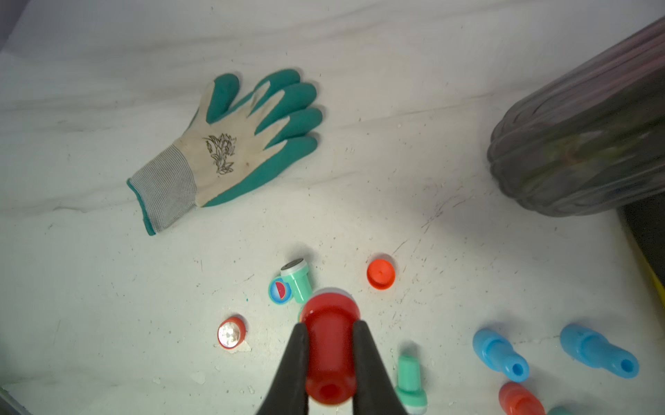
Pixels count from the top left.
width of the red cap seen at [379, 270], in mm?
approx. 27 millimeters
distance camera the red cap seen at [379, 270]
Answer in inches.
approx. 8.9 inches
